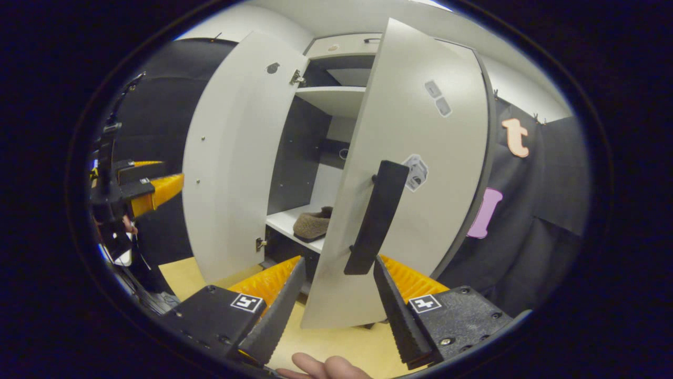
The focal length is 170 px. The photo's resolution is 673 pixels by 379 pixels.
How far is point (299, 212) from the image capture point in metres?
0.617

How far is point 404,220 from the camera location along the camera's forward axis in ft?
0.787

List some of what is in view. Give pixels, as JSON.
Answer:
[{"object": "black handle", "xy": [377, 217]}]

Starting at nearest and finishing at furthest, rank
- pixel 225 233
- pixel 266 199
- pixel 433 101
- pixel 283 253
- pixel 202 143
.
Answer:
1. pixel 433 101
2. pixel 202 143
3. pixel 225 233
4. pixel 266 199
5. pixel 283 253

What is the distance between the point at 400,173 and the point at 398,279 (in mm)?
114

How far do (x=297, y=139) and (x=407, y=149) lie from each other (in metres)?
0.413

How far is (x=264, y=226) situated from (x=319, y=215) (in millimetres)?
183

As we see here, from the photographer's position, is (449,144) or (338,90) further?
(338,90)

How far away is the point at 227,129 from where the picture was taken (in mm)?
285

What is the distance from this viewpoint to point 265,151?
41.6 centimetres

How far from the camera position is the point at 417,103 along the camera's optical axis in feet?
0.651

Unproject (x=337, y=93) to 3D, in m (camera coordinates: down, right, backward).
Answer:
(-0.314, -0.001, -0.393)

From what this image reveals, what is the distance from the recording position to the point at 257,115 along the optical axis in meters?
0.342

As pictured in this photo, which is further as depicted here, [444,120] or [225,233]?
[225,233]

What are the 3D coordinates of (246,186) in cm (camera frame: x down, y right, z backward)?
(-2.2, -23.7, -39.2)

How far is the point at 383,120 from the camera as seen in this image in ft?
0.681

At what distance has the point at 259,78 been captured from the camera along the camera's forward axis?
0.945 ft

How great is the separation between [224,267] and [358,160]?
0.483 m
